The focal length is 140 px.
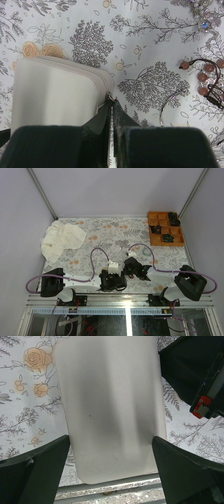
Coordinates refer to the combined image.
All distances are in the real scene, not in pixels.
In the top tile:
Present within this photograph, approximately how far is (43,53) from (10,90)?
96mm

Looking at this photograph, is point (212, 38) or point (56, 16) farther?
point (56, 16)

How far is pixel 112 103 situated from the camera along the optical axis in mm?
132

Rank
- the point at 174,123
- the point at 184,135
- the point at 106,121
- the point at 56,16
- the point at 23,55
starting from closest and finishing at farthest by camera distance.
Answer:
1. the point at 184,135
2. the point at 106,121
3. the point at 174,123
4. the point at 56,16
5. the point at 23,55

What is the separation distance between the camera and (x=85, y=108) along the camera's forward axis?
0.124 m

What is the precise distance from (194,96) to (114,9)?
0.127 meters

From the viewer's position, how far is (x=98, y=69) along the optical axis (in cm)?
15.2

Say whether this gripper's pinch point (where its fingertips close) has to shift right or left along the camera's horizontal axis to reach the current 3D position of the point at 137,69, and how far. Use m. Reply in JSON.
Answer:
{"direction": "right", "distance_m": 0.028}

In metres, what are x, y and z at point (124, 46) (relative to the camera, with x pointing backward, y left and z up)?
(-0.155, -0.012, 0.045)

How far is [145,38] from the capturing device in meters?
0.146

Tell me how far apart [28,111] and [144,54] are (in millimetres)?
141

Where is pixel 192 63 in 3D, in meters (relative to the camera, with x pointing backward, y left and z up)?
(-0.133, -0.078, 0.021)

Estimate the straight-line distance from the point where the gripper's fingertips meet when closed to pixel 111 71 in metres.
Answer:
0.039

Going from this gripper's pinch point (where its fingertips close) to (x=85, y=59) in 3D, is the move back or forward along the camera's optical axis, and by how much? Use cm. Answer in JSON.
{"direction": "forward", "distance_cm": 2.3}

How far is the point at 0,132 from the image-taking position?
0.165 m

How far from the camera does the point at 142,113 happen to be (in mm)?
159

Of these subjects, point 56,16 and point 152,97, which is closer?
point 152,97

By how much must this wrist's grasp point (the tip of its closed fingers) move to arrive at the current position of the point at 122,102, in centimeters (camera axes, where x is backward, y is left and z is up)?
(-1.6, -1.2, -0.2)

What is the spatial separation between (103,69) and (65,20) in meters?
0.082

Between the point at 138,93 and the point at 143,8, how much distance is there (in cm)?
9.2

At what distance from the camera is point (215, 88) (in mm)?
128

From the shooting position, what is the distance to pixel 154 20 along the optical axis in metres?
0.141

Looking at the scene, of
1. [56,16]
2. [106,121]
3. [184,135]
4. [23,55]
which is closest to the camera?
[184,135]

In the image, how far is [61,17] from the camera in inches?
6.89

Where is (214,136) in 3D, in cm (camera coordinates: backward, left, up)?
(-13.9, -10.3, -5.2)

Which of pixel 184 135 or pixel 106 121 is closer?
pixel 184 135

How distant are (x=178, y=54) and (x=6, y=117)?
288 millimetres
